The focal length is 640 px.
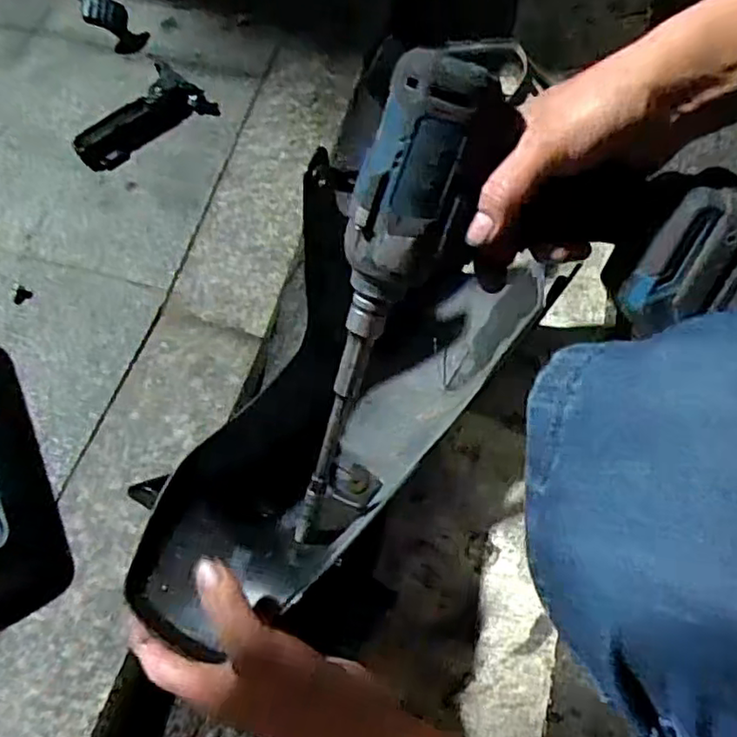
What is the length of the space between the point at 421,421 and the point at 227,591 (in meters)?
0.246

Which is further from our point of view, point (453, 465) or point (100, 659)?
point (453, 465)

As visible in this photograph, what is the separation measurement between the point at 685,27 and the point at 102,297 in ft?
1.799

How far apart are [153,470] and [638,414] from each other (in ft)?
1.553

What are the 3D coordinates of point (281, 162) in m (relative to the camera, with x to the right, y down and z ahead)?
(-0.097, -0.229, 0.714)

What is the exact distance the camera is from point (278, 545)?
463 mm

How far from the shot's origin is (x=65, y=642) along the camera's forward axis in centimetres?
48.7

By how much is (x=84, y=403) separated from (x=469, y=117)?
438 millimetres

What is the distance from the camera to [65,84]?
0.743 metres

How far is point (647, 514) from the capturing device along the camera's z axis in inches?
6.47

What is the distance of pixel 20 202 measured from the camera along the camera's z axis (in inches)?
26.94

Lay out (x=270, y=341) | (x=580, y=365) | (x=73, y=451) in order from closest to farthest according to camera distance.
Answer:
(x=580, y=365) → (x=73, y=451) → (x=270, y=341)

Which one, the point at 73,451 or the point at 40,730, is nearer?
the point at 40,730

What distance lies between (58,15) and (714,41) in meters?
0.763

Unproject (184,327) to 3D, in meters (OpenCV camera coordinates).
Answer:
(-0.183, -0.041, 0.639)

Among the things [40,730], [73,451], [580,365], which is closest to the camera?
[580,365]

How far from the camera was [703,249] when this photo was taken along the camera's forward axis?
351 millimetres

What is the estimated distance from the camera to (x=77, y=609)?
0.500 metres

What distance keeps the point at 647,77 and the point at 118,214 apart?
0.550 metres

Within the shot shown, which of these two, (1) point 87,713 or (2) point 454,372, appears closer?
(1) point 87,713

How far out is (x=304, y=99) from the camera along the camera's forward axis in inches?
29.24

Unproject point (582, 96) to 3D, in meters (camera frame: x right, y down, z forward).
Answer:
(0.109, -0.138, 0.326)

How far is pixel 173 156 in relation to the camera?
0.704 meters
